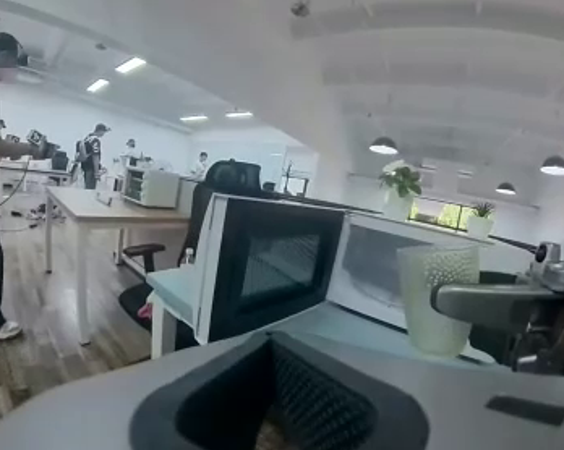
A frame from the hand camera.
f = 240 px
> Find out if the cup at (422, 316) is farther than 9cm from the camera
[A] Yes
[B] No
A
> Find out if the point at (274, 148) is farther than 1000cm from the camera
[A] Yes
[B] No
B
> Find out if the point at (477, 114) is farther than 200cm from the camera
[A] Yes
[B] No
A
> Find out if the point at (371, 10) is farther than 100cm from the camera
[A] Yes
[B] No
A
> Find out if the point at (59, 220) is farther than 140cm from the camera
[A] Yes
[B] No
A
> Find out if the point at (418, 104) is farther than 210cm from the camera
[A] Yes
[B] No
A
